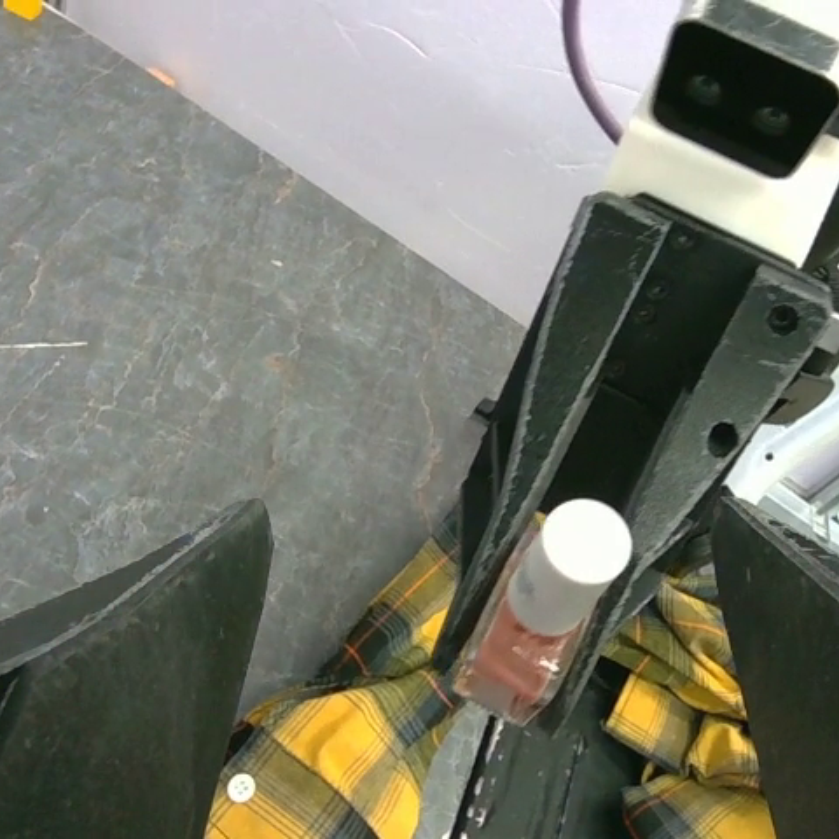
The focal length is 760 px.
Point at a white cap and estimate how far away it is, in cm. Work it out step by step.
Pixel: (574, 560)
Edges: (533, 540), (603, 593)
Apparent size = √((603 − 533)² + (593 − 540)²) = 88 px
Real size ≈ 1.5 cm
Depth = focal length × real size / apparent size = 760 × 1.5 / 88 = 13.0 cm
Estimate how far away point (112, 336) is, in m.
0.540
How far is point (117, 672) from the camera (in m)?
0.088
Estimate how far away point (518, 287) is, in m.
0.836
